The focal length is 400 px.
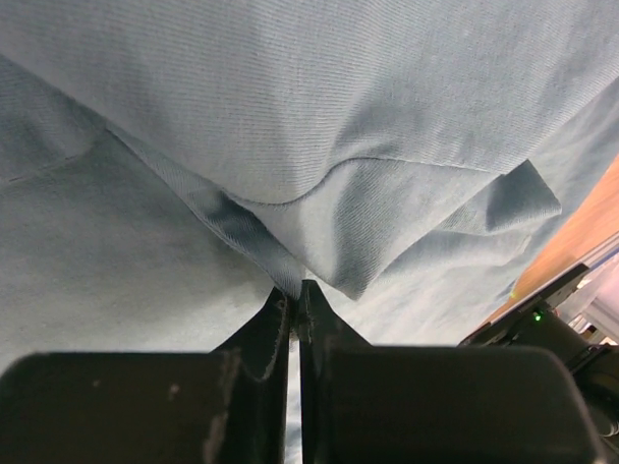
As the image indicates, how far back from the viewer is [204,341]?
154mm

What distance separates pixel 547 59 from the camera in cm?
11.4

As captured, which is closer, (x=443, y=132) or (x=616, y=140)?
(x=443, y=132)

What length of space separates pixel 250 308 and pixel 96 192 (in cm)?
8.1

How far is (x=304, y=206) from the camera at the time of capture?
0.100m

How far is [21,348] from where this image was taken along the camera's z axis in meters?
0.110

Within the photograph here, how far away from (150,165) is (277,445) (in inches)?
2.62

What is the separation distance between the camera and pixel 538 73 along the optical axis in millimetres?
114

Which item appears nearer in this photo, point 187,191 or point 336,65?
point 336,65

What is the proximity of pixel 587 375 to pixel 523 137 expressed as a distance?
36.4cm

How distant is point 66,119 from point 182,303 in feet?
0.241

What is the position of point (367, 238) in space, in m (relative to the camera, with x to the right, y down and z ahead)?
(0.017, 0.002, 0.117)

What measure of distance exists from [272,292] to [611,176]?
1.044 feet

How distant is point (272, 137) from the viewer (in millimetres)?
82

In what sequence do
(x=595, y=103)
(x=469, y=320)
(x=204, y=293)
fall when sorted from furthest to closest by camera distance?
(x=469, y=320) > (x=595, y=103) > (x=204, y=293)

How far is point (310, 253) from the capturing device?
0.373 ft

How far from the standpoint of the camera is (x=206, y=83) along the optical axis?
6.8 centimetres

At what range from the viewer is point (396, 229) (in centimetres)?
11.9

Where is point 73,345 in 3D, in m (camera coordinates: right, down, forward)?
(-0.072, 0.035, 0.120)

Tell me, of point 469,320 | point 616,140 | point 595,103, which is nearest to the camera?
point 595,103

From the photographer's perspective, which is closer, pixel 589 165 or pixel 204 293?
pixel 204 293

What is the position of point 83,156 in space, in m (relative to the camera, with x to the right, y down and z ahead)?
(-0.049, -0.017, 0.086)

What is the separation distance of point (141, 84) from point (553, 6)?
4.40 inches
